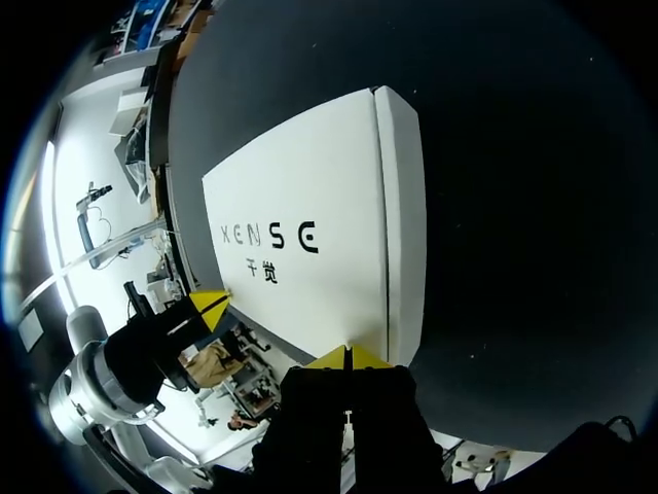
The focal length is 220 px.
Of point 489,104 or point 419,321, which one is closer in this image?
point 489,104

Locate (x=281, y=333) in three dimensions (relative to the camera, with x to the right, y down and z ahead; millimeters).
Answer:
(-48, 53, 152)

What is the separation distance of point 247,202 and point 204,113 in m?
0.284

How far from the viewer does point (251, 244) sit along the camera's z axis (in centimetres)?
13.6

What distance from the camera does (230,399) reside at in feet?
8.660

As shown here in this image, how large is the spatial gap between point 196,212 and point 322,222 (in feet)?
1.279

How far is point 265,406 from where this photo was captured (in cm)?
292.1

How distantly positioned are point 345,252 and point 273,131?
0.239 feet

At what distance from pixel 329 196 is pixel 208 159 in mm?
290

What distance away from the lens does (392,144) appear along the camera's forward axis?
0.069 m

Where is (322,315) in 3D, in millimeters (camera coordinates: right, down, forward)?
(-12, 28, 113)

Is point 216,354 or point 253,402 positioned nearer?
point 216,354

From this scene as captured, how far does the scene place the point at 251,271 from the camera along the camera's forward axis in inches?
5.85

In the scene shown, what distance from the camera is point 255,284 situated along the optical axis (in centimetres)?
15.0

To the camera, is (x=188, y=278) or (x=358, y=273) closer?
(x=358, y=273)

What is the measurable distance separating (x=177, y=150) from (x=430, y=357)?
2.186 ft

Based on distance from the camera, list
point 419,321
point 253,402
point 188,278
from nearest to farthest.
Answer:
point 419,321 < point 188,278 < point 253,402

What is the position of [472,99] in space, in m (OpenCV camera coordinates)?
(0.061, -0.077, 0.067)

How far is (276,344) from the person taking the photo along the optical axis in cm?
28.3

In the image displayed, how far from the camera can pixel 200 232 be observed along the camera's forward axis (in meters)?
0.357

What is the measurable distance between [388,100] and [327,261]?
73mm

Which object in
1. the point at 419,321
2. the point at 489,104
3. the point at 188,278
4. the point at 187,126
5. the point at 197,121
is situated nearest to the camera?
the point at 489,104

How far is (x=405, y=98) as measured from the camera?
0.086 m
